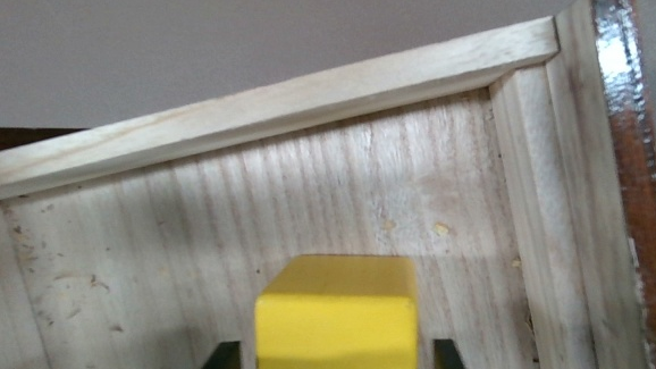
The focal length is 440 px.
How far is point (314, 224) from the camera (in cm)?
19.1
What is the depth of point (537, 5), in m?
0.25
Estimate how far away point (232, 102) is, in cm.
13.4
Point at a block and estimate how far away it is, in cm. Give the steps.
Location: (336, 315)
Opposite edges: (257, 348), (416, 352)
Apparent size = sqrt((416 - 257)^2 + (352 - 348)^2) = 159 px
True size: about 5.0 cm
Distance from the camera = focal length * true size / apparent size = 440 * 5.0 / 159 = 13.8 cm
